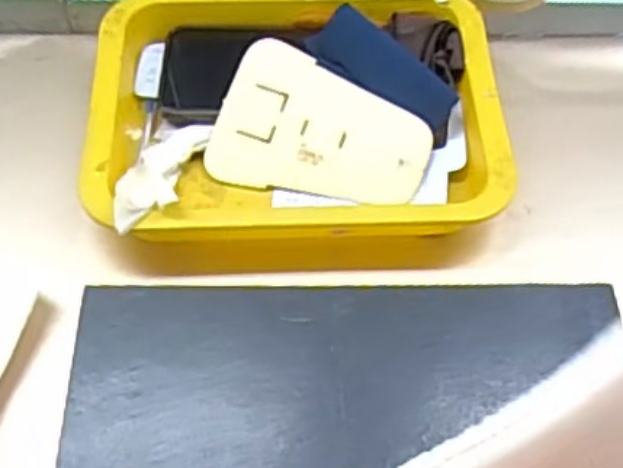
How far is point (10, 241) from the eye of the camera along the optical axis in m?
0.49

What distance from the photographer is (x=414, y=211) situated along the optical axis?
503 millimetres

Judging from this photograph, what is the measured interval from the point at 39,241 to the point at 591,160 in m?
0.36

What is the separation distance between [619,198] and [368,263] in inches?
6.81

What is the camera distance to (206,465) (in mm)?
414

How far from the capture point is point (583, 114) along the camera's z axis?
57.7 cm

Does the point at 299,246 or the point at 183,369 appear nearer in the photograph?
the point at 183,369

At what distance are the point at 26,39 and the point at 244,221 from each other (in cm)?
24.0

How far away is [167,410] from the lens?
1.412 feet

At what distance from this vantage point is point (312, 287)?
0.47 meters

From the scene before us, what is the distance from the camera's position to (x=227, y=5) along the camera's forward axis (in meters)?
0.58

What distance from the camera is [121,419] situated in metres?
0.43

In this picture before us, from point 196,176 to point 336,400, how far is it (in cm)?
18.1

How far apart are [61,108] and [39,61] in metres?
0.05

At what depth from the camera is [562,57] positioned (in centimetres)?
60.3

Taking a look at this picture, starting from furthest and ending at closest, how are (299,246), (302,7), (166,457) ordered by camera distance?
(302,7)
(299,246)
(166,457)

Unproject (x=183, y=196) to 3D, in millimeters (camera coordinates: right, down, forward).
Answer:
(-80, -23, 528)

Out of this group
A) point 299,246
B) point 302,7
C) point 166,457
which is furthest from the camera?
point 302,7

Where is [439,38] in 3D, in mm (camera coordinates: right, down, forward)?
(84, -128, 549)

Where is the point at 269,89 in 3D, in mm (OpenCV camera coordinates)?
(-27, -93, 541)

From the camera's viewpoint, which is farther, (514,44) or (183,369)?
(514,44)

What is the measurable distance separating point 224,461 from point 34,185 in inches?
8.74

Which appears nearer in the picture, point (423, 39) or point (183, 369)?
point (183, 369)
